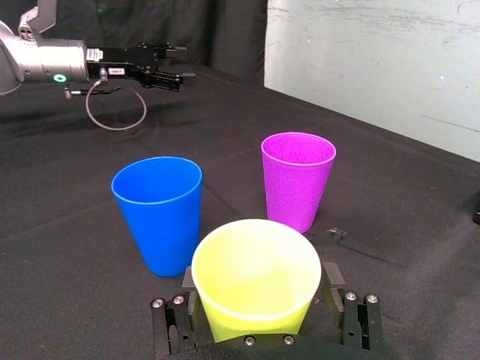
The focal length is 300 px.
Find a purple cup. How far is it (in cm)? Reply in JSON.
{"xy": [297, 196], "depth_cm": 24.7}
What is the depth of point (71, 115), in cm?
54.1
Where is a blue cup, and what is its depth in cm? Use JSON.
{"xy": [157, 190], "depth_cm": 24.8}
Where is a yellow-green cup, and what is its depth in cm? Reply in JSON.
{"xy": [257, 269], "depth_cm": 18.3}
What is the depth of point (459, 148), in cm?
64.0
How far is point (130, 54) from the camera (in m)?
0.428
